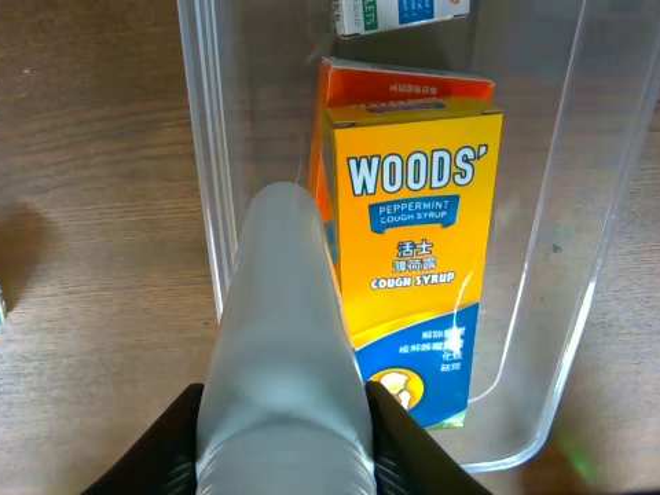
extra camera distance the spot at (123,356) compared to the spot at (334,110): 106 mm
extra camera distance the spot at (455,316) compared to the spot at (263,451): 112 mm
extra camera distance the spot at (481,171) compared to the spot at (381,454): 82 mm
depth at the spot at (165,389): 287 mm
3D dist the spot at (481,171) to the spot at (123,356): 237 mm
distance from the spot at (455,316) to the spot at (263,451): 127 mm
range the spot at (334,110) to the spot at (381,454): 125 mm
